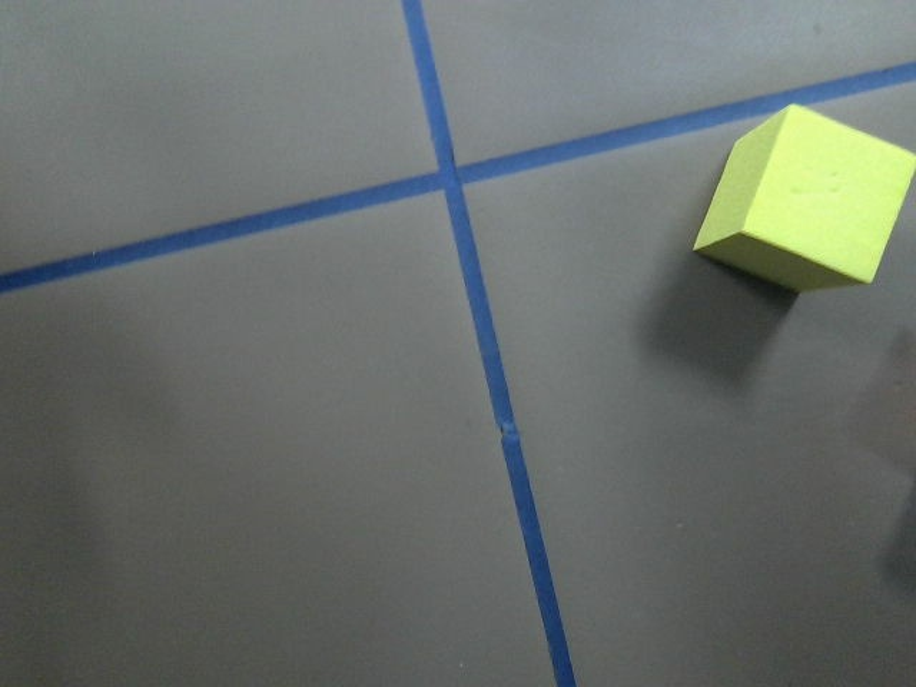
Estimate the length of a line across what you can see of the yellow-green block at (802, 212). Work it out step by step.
True size ≈ 8.0 cm
Edges: (775, 282), (838, 122)
Size in the image = √((838 − 775)² + (282 − 122)²) = 172 px
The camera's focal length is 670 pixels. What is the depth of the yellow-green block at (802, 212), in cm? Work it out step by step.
Depth = focal length × true size / size in the image = 670 × 8.0 / 172 = 31.2 cm
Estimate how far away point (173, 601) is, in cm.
34.8
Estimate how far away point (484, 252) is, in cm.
34.8
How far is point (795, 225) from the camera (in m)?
0.289
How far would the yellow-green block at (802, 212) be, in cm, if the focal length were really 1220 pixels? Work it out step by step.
Depth = focal length × true size / size in the image = 1220 × 8.0 / 172 = 56.7 cm
